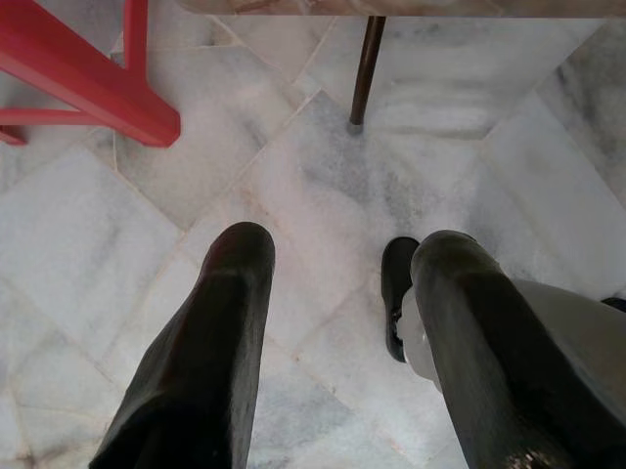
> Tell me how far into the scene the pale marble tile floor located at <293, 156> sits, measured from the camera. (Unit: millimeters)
643
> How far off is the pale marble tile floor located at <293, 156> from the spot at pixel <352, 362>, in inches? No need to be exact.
14
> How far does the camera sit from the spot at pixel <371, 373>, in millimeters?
626
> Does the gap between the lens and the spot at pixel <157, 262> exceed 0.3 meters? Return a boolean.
True
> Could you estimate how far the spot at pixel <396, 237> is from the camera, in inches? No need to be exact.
25
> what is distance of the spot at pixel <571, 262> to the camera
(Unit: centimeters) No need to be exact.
61
